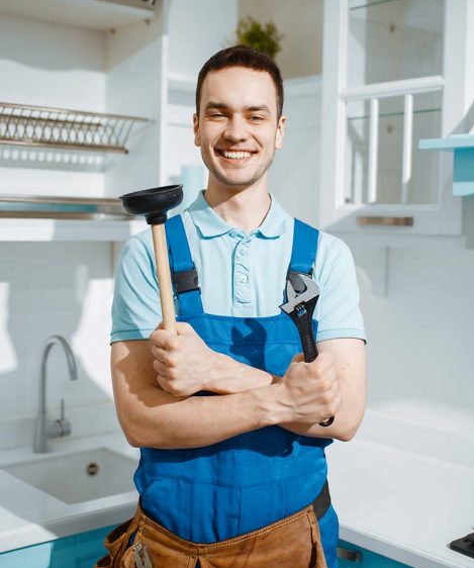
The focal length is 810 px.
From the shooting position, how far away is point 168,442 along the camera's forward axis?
1.36m

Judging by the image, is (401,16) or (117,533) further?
(401,16)

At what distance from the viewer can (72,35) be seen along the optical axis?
2490mm

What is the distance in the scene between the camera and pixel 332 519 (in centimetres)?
153

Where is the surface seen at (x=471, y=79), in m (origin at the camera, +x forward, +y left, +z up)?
(1.92, -0.55, 0.48)

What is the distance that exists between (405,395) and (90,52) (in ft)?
4.74

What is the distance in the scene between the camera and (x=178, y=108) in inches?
105

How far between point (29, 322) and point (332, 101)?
112cm

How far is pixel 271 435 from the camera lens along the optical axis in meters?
1.43

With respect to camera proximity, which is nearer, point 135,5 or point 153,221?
point 153,221

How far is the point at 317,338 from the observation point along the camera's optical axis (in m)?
1.46

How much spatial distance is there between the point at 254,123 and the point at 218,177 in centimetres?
11

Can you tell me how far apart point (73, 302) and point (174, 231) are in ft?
3.95

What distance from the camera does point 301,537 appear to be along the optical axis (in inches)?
56.8

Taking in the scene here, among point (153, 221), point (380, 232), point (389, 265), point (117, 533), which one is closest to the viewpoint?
point (153, 221)

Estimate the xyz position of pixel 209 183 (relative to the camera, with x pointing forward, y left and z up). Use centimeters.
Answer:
(153, 5, 19)

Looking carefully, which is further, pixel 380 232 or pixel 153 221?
pixel 380 232

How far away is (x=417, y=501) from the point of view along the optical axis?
2.02 metres

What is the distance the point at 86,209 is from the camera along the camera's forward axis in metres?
2.23

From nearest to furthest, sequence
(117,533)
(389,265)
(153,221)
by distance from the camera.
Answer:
(153,221) → (117,533) → (389,265)

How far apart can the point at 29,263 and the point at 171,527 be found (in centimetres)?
127

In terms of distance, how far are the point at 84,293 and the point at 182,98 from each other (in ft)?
2.33

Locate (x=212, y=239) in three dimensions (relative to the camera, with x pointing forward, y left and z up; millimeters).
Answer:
(1487, 44, 82)
